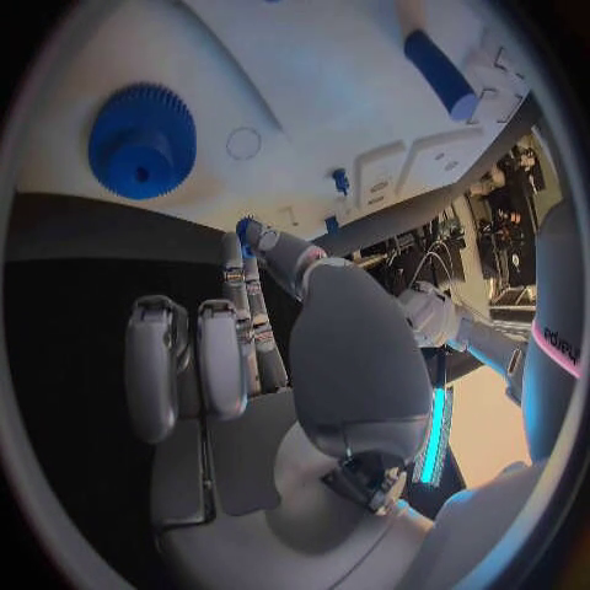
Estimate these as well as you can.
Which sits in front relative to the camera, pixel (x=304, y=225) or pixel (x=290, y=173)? pixel (x=290, y=173)
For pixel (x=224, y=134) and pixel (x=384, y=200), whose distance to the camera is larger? pixel (x=384, y=200)
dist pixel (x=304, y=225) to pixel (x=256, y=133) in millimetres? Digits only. 174
